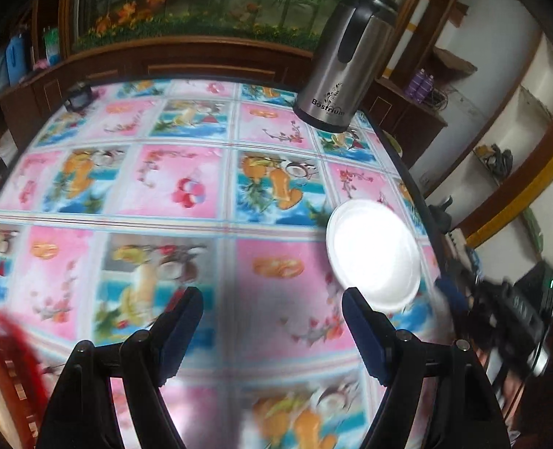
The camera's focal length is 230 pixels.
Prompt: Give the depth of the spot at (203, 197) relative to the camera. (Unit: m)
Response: About 0.252 meters from the camera.

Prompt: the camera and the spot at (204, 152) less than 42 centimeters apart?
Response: Yep.

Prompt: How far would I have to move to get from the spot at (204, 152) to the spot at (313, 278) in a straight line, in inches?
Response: Around 8.6 inches, point to point.

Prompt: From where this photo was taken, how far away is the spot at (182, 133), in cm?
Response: Looks like 30.5 centimeters.

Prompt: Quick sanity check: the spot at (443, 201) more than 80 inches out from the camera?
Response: Nope.

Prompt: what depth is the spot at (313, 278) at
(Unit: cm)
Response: Around 23.3 centimeters.

